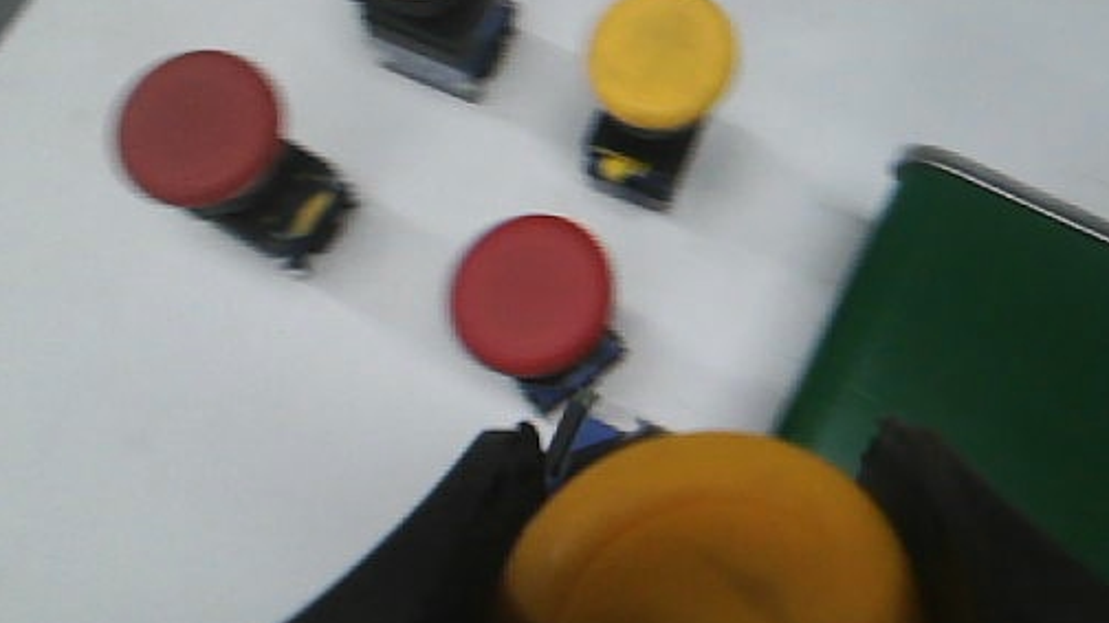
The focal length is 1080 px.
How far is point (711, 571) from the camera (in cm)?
9.3
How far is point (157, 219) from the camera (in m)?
0.320
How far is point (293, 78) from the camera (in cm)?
33.4
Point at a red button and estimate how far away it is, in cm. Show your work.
Location: (199, 122)
Edge pixels: (141, 187), (258, 70)
Apparent size = √((258 - 141)² + (187 - 70)²) = 165 px
Physical size ≈ 3.7 cm
Distance = focal length × physical size / apparent size = 1080 × 3.7 / 165 = 24.2 cm
